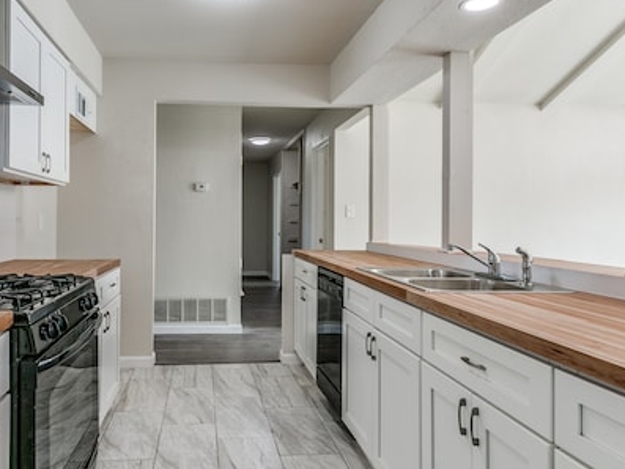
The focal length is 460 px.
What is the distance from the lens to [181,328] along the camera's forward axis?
14.9ft

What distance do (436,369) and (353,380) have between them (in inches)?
34.7

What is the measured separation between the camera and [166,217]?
447 cm

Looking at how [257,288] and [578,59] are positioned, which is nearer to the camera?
[578,59]

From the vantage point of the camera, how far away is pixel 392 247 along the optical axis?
131 inches

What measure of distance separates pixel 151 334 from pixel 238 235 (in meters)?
1.50

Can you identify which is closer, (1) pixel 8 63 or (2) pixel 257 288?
(1) pixel 8 63

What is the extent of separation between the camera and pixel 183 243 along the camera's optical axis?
4.52m

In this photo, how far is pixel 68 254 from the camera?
3.29 metres

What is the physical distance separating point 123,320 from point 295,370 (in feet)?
4.48

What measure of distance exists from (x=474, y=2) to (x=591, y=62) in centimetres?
301

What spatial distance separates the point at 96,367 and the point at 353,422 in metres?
1.25

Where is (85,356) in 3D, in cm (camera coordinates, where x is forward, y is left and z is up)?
(169, 88, -48)

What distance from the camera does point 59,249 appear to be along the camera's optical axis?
3.27 m

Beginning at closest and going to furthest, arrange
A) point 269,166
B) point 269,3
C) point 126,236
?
point 269,3
point 126,236
point 269,166

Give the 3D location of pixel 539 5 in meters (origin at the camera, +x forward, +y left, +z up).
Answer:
(2.17, -0.98, 1.02)

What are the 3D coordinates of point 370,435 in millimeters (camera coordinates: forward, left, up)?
(2108, -235, -873)

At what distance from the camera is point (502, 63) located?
176 inches

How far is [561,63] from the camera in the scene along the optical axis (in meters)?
4.59

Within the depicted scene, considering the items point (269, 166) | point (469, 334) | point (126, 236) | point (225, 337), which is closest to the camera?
point (469, 334)

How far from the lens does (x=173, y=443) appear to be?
2.33 meters

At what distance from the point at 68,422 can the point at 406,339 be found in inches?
48.6

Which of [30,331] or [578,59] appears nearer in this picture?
[30,331]
